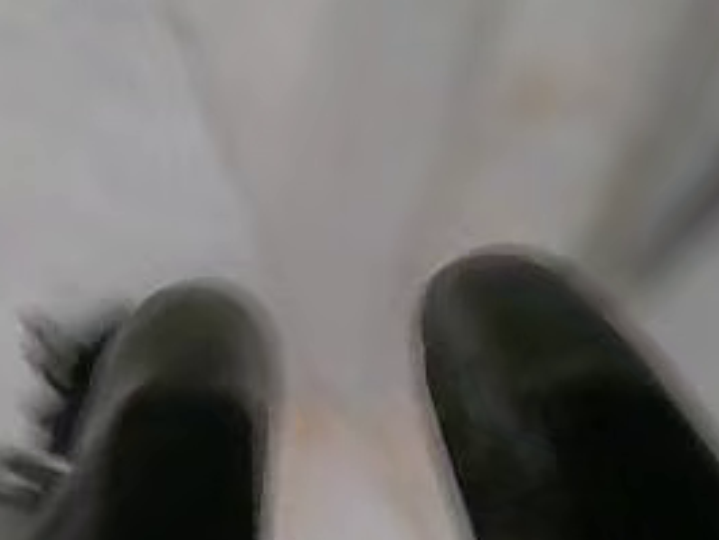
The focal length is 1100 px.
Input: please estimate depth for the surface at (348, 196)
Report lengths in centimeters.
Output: about 63.7 cm
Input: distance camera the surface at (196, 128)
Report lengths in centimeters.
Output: about 62.4 cm
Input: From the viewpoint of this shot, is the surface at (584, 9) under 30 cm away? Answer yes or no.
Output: no
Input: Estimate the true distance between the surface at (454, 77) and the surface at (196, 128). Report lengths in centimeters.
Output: about 15.0 cm
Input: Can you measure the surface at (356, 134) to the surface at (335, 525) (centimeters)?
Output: about 22.7 cm
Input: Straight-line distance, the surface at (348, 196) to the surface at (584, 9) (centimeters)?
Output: about 17.1 cm
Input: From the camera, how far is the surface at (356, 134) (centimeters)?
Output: about 63.6 cm
